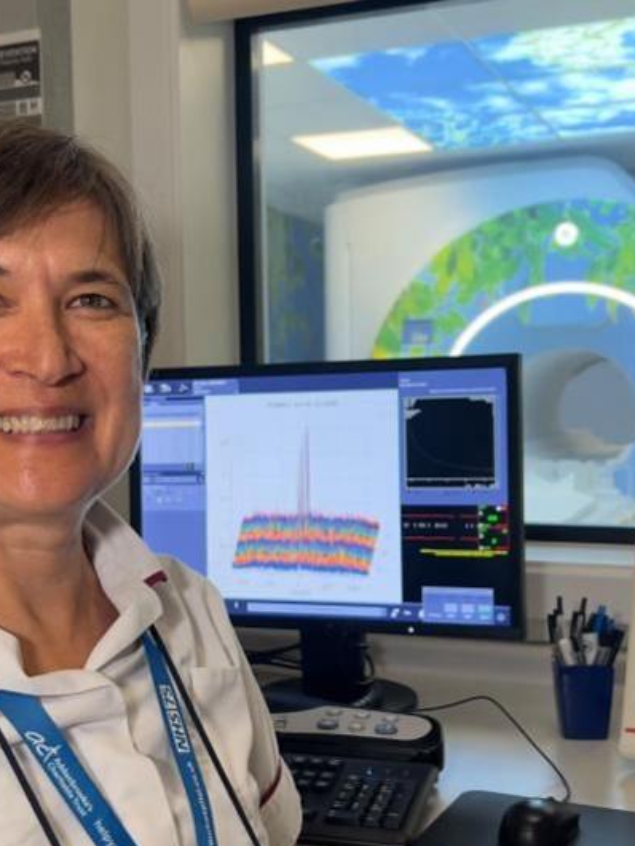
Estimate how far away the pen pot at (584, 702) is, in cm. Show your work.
Edges: (582, 664), (582, 741)
Real size ≈ 10.2 cm
Size in pixels = 741 - 664 = 77 px
Focal length ≈ 1100 px
Distance from the camera = focal length * real size / size in pixels = 1100 * 10.2 / 77 = 145.7 cm
